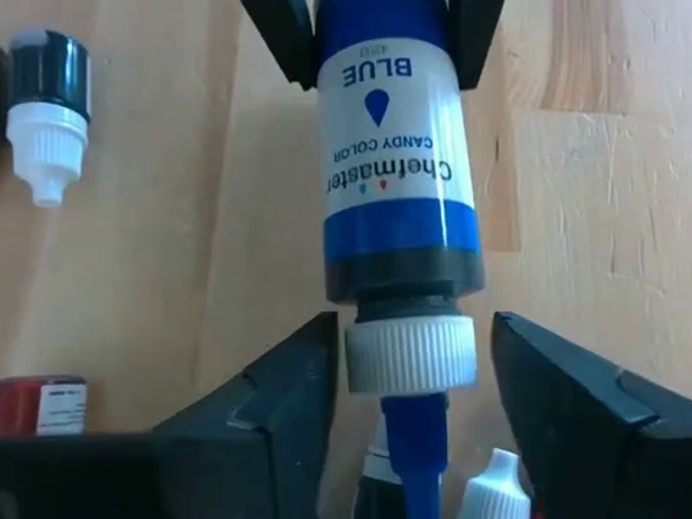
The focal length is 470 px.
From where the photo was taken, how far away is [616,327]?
0.412ft

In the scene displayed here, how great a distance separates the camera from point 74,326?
0.415 ft

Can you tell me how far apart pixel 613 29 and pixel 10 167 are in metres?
0.197

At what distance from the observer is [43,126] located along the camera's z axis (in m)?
0.126

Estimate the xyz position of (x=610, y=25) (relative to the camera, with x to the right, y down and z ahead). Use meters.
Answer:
(0.093, -0.082, 0.157)

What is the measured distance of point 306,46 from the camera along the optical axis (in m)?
0.101

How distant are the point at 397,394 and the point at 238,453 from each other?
0.131 ft

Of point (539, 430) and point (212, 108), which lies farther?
point (212, 108)

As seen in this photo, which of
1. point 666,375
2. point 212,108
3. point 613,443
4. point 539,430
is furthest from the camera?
point 212,108

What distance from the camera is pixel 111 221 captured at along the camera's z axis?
0.444 ft

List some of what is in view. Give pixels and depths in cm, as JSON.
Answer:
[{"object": "white cap", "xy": [407, 353], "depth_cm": 8.2}]

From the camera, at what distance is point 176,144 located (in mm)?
142

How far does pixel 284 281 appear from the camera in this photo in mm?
130

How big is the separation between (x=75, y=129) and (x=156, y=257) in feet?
0.131

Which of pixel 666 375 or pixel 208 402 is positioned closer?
pixel 208 402

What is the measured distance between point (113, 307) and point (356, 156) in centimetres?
8.0

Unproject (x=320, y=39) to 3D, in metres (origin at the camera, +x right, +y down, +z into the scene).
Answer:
(-0.005, -0.047, 0.101)

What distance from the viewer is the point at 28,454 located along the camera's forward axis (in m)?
0.035
